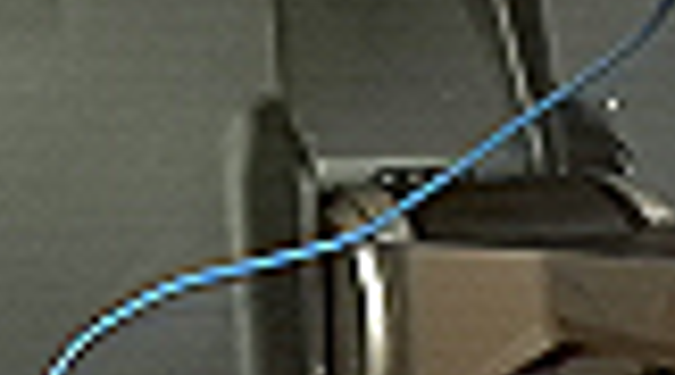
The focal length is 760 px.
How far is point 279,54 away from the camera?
43.6cm

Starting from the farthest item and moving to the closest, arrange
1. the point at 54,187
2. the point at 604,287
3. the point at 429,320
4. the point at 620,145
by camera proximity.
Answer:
the point at 620,145 → the point at 54,187 → the point at 429,320 → the point at 604,287

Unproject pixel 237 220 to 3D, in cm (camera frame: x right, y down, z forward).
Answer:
(-5.4, 1.7, 40.6)

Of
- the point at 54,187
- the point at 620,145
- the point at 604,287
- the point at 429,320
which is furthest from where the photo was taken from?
the point at 620,145

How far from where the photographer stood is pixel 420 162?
498 millimetres

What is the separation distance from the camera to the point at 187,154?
1.341 ft

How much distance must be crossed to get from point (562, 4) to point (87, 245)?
0.35 m

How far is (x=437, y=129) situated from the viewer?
0.51m

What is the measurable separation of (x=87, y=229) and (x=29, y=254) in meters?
0.03

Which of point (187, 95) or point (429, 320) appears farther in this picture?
point (187, 95)

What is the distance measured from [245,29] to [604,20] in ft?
0.86

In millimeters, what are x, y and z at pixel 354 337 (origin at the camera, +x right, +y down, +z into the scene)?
(7, 68, 359)

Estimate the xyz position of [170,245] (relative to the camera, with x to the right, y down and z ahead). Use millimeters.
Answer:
(-87, 30, 397)

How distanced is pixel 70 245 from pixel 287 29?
0.19 m

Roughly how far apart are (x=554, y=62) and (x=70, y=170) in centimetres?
32.0

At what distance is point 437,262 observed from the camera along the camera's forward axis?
0.32 m

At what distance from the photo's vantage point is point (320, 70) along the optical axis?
18.93 inches

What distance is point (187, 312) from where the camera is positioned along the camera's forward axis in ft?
1.28

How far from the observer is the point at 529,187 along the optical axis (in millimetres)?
399

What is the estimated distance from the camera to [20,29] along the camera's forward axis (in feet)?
1.29

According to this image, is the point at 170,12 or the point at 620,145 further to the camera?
the point at 620,145

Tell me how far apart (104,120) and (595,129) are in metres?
0.32

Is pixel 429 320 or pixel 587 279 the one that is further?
pixel 429 320
